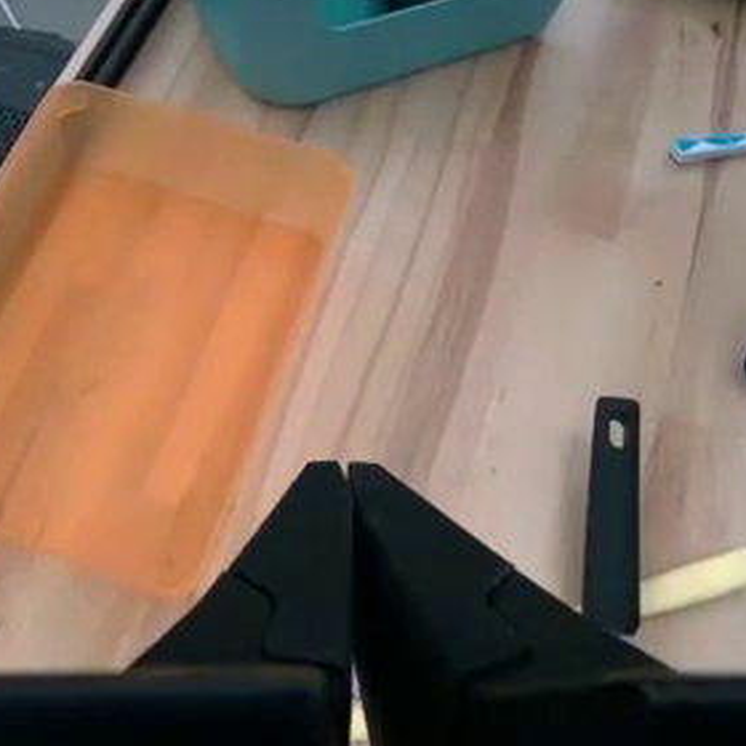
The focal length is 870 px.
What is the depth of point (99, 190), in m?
0.55
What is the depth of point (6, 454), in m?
0.47
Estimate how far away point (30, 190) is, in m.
0.51
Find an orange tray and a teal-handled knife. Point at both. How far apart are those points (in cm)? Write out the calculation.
Orange tray: pixel (67, 392), depth: about 48.5 cm
Teal-handled knife: pixel (696, 150), depth: about 55.6 cm
Offset across the image: about 42.0 cm
Depth offset = 55.6 - 48.5 = 7.1 cm
Distance = sqrt(offset across the image^2 + depth offset^2) = sqrt(42.0^2 + 7.1^2) = 42.6 cm
